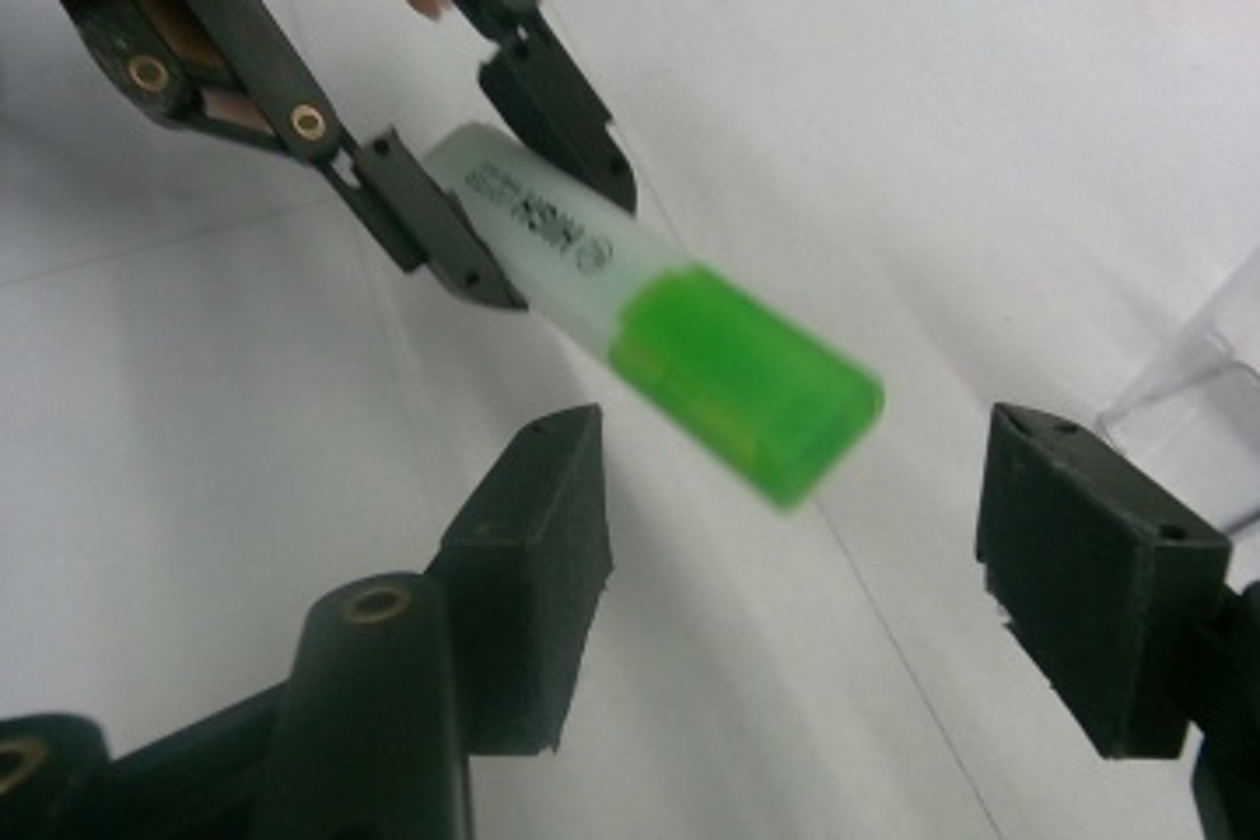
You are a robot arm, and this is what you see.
| width of the green highlighter in scene | 1 inch |
